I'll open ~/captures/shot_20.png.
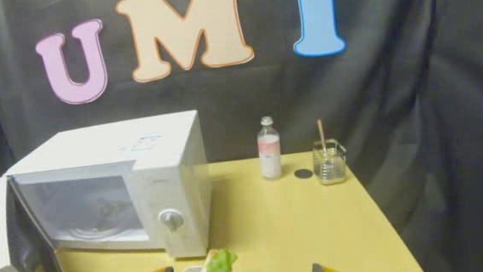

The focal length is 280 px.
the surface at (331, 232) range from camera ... 526 millimetres
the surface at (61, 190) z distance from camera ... 629 millimetres
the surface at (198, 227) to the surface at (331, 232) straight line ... 283 millimetres
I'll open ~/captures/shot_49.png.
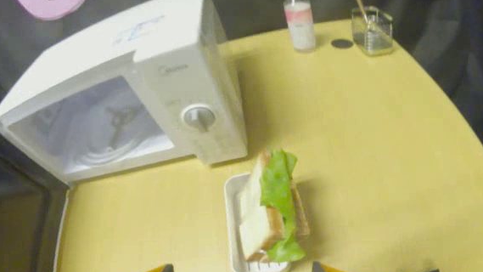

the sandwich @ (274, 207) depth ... 262 millimetres
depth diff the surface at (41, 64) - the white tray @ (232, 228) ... 80 millimetres
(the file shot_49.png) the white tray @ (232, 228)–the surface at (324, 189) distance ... 148 millimetres
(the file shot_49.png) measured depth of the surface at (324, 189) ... 379 millimetres
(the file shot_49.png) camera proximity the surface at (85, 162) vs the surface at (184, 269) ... the surface at (184, 269)
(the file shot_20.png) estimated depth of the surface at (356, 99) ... 808 millimetres
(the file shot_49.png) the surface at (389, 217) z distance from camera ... 321 millimetres
